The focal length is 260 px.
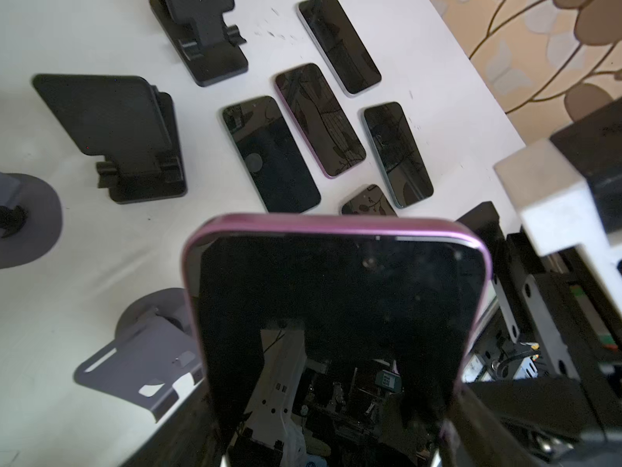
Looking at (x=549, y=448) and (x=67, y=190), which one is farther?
(x=67, y=190)

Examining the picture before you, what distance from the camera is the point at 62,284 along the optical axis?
26.4 centimetres

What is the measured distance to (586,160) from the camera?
76mm

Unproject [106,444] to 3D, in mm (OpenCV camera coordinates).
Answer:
(-182, 177, 250)

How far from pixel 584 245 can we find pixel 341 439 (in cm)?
10.6

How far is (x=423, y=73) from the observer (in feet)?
1.40

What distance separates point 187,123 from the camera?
0.32 metres

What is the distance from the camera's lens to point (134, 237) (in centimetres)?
28.5

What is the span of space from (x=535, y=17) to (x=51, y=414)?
80.1cm

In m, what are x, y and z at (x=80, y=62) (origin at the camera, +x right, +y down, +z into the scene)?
(-0.248, -0.173, 0.304)

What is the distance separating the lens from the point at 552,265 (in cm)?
13.7

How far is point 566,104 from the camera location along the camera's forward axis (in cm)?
43.6

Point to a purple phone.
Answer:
[339, 299]

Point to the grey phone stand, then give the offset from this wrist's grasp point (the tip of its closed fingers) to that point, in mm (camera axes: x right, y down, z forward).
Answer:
(149, 355), offset (-126, 34, 111)

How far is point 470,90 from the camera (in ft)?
1.47

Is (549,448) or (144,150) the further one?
(144,150)

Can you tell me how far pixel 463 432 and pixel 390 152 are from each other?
0.35 metres

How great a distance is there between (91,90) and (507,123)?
59.3 cm

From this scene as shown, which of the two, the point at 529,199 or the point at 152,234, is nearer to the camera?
the point at 529,199
